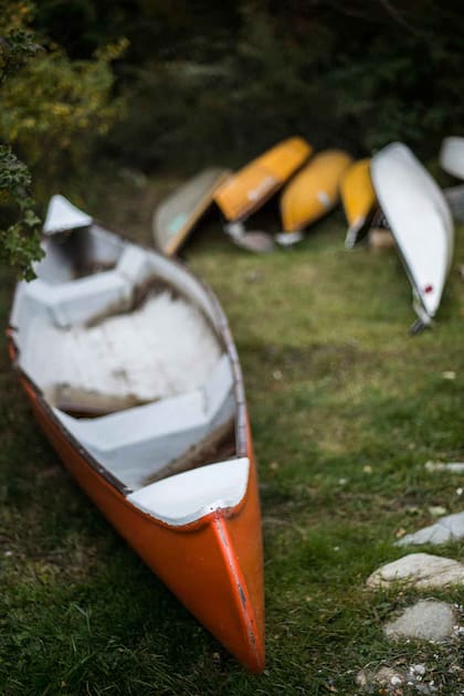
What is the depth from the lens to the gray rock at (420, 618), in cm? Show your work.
Edges: (384, 626), (453, 632)
Real size across the line of sight: about 26.8 cm
Size in the image = sqrt((453 - 384)^2 + (632 - 626)^2) = 69 px
Focal length: about 690 px
Depth = focal length * real size / size in the image = 690 * 26.8 / 69 = 268.0 cm
